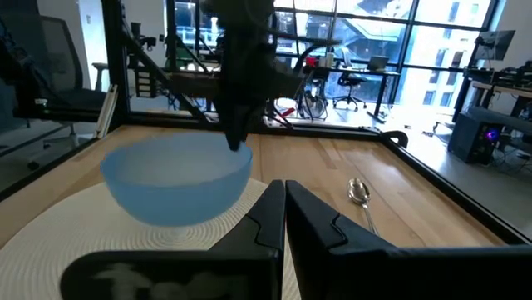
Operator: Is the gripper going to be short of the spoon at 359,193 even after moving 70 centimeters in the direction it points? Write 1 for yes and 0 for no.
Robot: 0
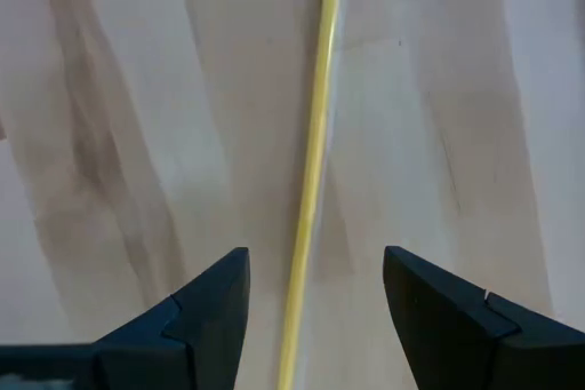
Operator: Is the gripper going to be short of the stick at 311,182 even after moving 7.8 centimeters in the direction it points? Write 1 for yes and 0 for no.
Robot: 0
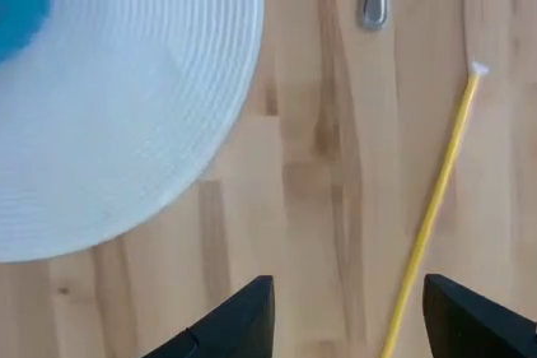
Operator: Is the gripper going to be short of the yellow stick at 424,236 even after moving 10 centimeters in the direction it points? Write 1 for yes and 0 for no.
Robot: 1
